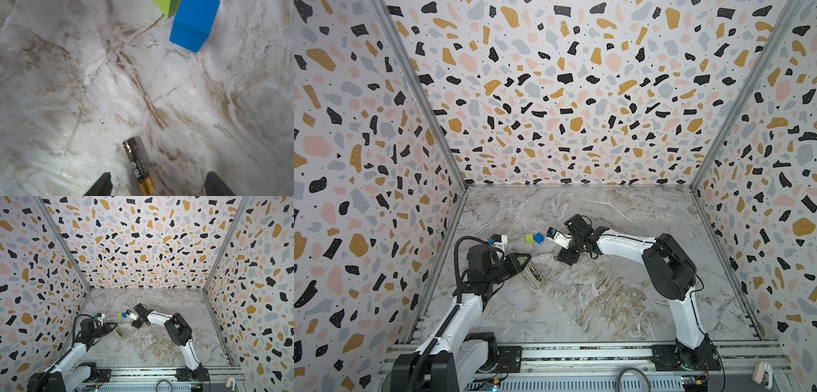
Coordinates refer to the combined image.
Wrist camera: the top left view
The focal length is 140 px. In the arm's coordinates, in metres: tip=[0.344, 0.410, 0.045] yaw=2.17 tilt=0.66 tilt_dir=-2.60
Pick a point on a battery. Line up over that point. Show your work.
Battery: at (138, 166)
Spot straight below the gripper: (156, 169)
Error right in the image ≈ -0.014 m
Error up in the image ≈ 0.005 m
Image right, in the arm's axes = (cos(yaw), sin(yaw)) = (cos(2.17), sin(2.17)) = (-0.564, 0.826)
Image up, in the arm's axes = (-sin(yaw), cos(yaw)) = (-0.826, -0.564)
Move = error right × image right + error up × image up = -0.014 × (-0.564, 0.826) + 0.005 × (-0.826, -0.564) = (0.004, -0.014) m
Target = tip + move = (0.344, 0.410) + (0.004, -0.014) = (0.348, 0.396) m
Distance to move = √(0.004² + (-0.014)²) = 0.015 m
Lined up to begin with (within 0.02 m)? 0.015 < 0.02, so yes
